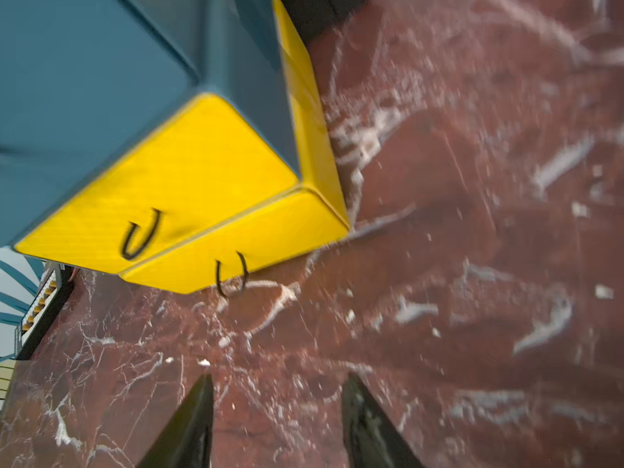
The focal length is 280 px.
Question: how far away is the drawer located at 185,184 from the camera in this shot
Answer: 14.7 cm

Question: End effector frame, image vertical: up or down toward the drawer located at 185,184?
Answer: up

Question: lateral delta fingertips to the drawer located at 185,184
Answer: 4.8 cm to the left

